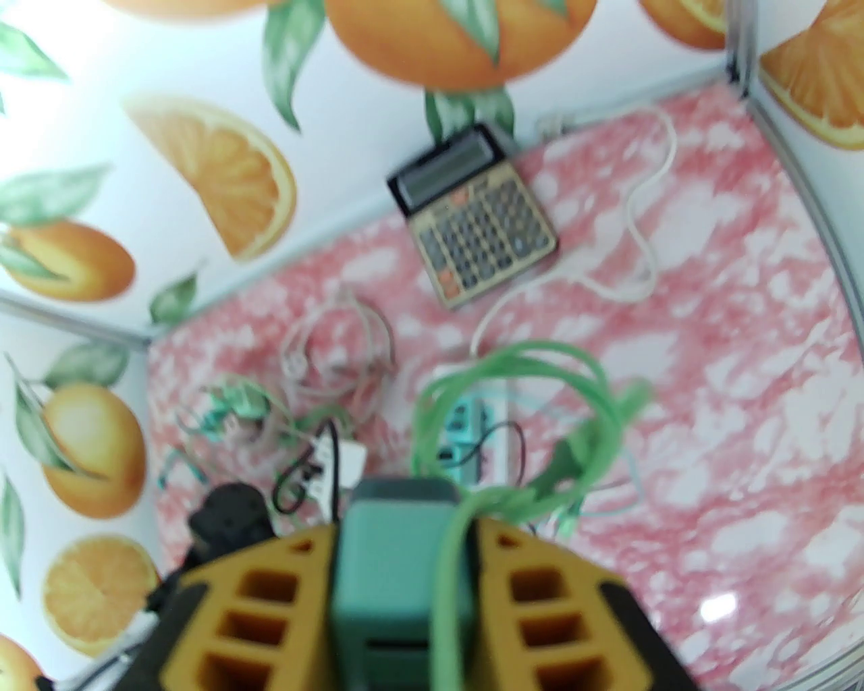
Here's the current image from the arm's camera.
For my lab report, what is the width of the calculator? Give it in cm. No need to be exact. About 14 cm.
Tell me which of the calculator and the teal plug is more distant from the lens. The calculator is the farther one.
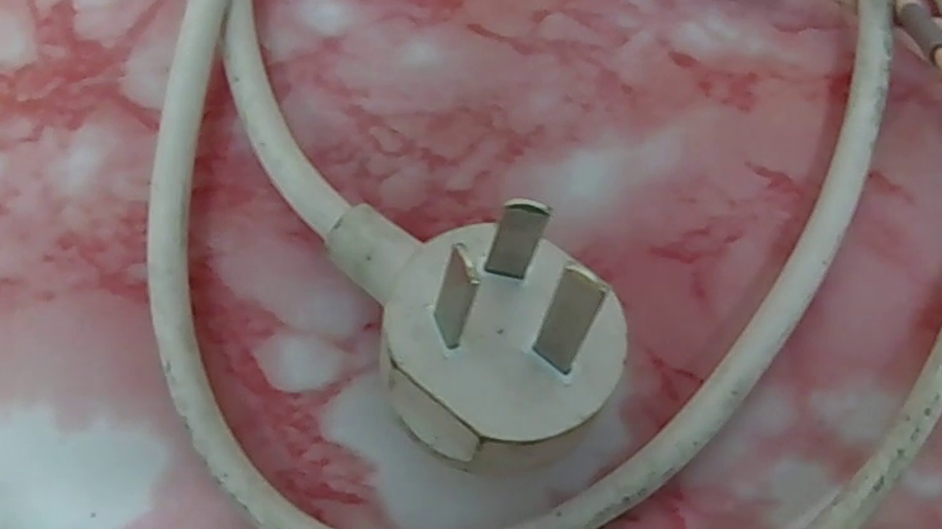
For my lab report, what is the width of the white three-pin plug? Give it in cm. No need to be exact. About 4 cm.
